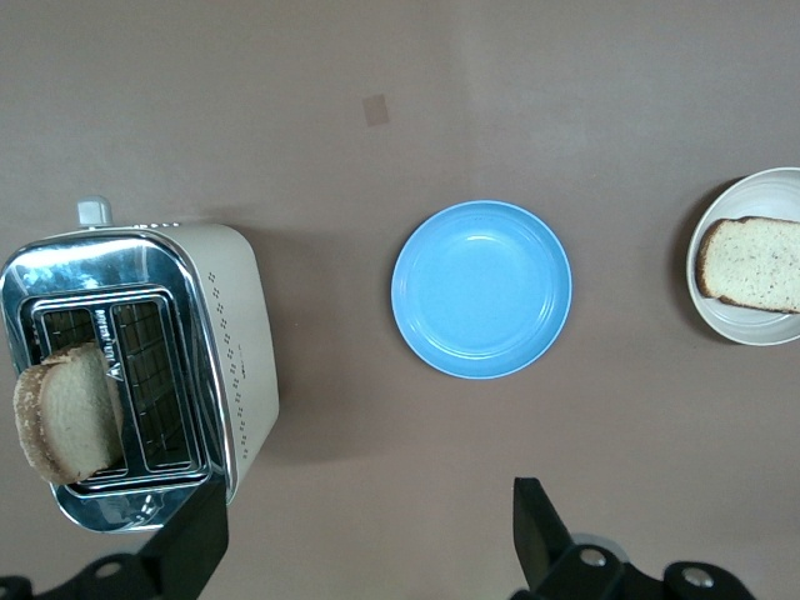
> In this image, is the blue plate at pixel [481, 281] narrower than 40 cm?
Yep.
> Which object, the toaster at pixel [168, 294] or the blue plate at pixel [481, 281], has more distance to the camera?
That would be the blue plate.
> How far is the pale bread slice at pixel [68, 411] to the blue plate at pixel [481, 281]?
I get 40.0 cm.
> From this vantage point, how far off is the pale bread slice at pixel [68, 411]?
The camera is 35.4 cm from the pale bread slice at pixel [68, 411].
